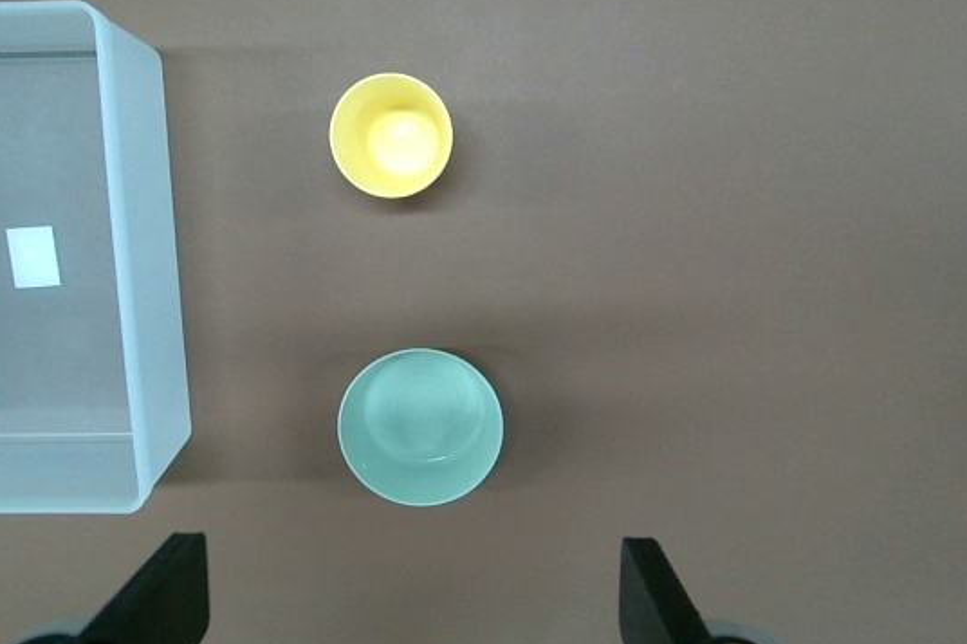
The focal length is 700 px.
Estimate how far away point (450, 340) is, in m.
0.541
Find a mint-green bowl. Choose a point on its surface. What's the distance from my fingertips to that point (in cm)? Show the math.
Where the fingertips would meet: pixel (418, 548), depth ≈ 16.4 cm
Mint-green bowl: pixel (423, 419), depth ≈ 55.3 cm
Forward = object depth - fingertip depth = 55.3 - 16.4 = 38.9 cm
Right of the fingertips ≈ -2.0 cm
Down from the fingertips ≈ 4.5 cm
Distance = sqrt(forward^2 + right^2 + down^2) = sqrt(38.9^2 + (-2.0)^2 + 4.5^2) = 39.2 cm
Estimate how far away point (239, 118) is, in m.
0.515
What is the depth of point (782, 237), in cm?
52.5
